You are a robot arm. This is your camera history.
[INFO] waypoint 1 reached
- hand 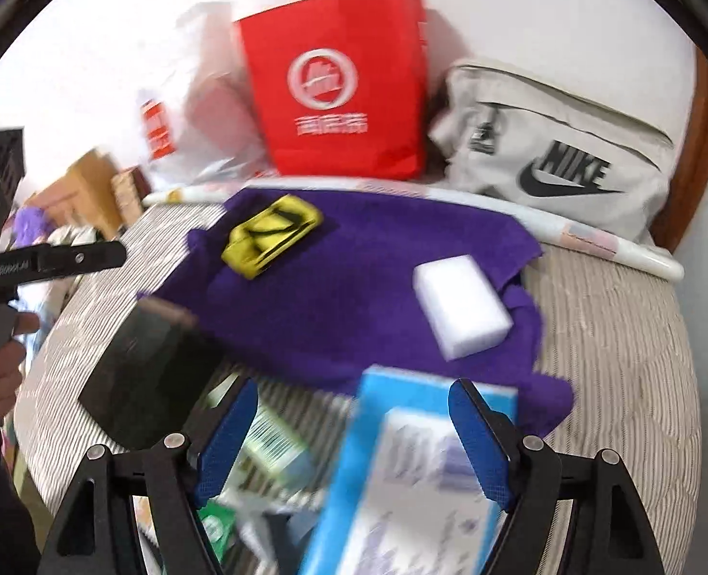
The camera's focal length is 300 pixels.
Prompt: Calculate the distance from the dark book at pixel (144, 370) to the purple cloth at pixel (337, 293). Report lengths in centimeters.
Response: 17.9 cm

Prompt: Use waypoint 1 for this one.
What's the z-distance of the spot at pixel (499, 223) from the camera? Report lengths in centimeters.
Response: 27.5 cm

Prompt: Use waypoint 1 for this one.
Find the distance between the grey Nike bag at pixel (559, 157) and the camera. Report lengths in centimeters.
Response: 25.2 cm

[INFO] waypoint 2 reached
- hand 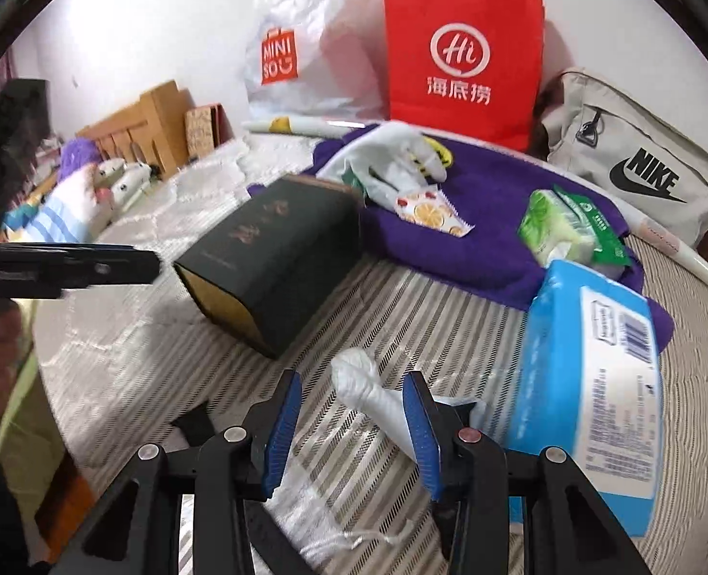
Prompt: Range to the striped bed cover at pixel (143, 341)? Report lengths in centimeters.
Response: 19.8 cm

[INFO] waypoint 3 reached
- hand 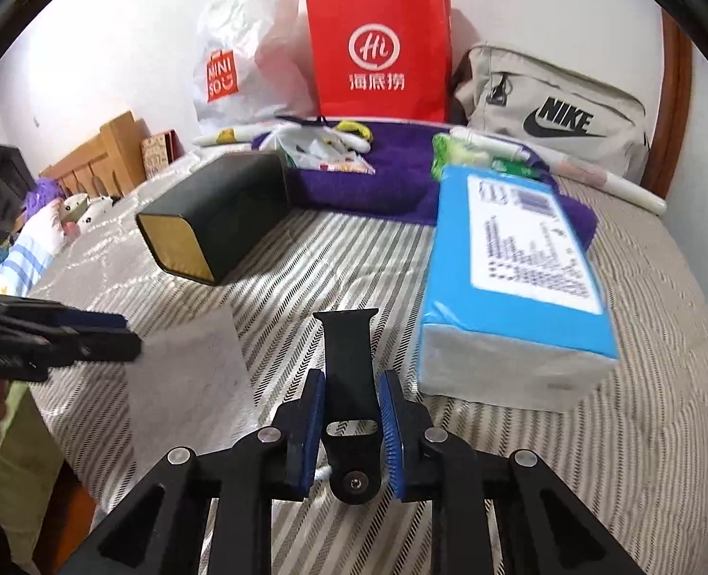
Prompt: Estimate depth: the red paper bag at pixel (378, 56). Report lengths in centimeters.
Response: 37.6 cm

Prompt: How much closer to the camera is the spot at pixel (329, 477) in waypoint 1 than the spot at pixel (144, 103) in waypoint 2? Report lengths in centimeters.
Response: 45.5 cm

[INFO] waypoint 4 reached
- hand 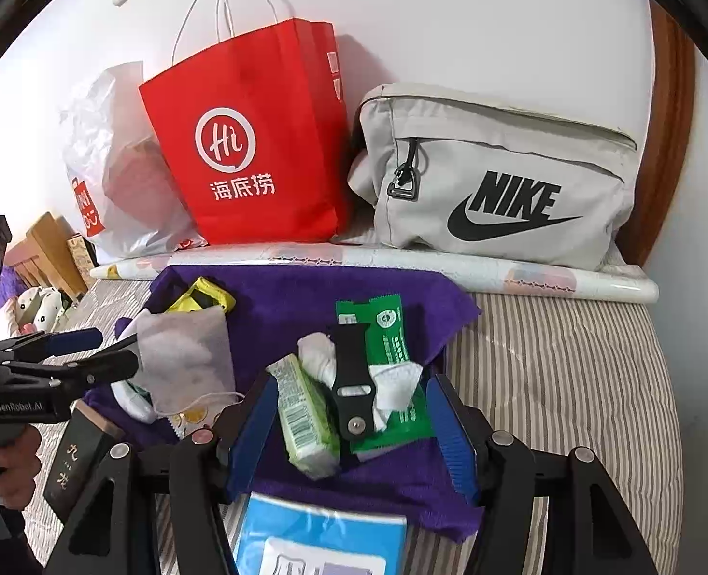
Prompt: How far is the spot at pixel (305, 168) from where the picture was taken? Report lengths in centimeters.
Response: 30.6 cm

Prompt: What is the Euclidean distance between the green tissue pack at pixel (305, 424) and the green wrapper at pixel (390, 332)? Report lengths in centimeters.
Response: 9.9 cm

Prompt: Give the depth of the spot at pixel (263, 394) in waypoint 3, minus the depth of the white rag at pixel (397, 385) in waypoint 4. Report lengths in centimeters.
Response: -3.0 cm

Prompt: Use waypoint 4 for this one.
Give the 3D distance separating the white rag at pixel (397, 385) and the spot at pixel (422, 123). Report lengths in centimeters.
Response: 23.8 cm

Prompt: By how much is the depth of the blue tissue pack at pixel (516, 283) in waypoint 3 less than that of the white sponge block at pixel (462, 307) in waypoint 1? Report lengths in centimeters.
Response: 10.3 cm

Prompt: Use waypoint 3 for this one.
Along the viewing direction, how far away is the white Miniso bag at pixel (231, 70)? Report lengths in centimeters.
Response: 39.4 cm

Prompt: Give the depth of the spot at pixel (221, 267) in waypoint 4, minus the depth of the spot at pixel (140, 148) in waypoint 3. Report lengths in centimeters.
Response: -41.5 cm

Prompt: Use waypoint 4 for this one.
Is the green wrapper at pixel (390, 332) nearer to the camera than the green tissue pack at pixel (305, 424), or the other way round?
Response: the green tissue pack

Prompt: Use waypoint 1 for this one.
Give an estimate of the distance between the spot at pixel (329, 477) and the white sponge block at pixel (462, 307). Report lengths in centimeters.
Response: 15.6 cm

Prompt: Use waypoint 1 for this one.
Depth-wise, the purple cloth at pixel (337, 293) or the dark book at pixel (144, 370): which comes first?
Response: the dark book

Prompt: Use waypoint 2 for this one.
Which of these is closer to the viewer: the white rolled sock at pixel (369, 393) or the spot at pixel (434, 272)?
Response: the white rolled sock at pixel (369, 393)

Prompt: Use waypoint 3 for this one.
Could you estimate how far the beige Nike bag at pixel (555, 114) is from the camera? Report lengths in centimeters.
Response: 31.3 cm

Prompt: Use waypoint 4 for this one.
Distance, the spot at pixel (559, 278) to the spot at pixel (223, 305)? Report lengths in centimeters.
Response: 34.6 cm

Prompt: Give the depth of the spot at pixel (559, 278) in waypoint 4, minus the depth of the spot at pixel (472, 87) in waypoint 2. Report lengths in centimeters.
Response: -8.0 cm

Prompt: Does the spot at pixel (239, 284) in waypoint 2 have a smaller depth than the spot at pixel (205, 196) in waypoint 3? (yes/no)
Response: yes

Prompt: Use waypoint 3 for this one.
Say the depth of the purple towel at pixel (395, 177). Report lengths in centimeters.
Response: 23.3 cm

